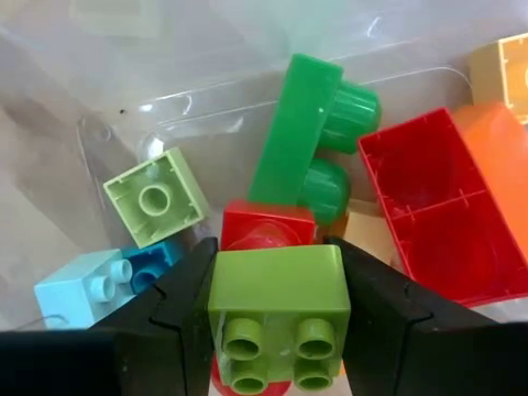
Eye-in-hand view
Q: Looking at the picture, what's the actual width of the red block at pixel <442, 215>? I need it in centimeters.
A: 3.3
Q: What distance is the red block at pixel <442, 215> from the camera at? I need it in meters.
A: 0.118
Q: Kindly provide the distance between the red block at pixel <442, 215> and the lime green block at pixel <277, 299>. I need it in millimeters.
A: 72
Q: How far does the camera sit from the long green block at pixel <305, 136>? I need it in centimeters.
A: 13.1
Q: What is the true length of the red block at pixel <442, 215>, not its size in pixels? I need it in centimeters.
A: 6.4
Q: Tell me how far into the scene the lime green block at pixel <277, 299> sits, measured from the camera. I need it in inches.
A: 3.2
